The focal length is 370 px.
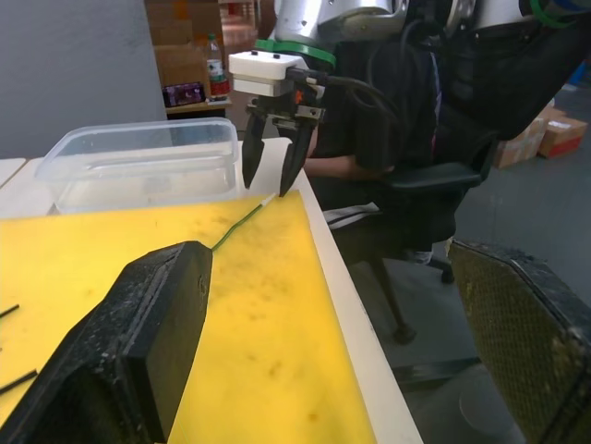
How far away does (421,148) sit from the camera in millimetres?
891

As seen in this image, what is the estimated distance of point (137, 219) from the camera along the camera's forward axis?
1.194 feet

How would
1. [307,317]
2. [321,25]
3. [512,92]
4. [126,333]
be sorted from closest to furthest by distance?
[126,333]
[307,317]
[321,25]
[512,92]

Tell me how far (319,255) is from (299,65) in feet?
0.537

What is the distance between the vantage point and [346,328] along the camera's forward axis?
0.258 m

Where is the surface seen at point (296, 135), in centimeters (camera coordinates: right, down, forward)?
(0.6, -8.2, 34.4)

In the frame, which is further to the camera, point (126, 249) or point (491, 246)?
point (126, 249)

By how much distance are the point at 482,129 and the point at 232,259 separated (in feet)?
2.635

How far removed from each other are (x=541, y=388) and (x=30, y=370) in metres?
0.266

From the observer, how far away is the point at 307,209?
1.296 feet

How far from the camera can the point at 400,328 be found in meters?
1.202

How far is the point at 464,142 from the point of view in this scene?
34.80 inches

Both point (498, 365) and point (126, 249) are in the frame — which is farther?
point (126, 249)

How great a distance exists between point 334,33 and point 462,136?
679 millimetres

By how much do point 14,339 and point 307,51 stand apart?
12.54 inches

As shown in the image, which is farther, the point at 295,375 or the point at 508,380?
the point at 295,375

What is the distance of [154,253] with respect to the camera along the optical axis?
80 mm

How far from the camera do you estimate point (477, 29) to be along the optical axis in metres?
0.340

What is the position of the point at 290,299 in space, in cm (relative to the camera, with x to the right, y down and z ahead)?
(0.0, 5.7, 27.2)

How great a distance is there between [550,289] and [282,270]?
240 millimetres

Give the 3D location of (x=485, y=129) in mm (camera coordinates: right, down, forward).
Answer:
(471, -225, 870)

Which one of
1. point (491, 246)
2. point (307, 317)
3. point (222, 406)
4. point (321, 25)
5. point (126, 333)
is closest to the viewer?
point (126, 333)

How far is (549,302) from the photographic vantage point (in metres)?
0.063
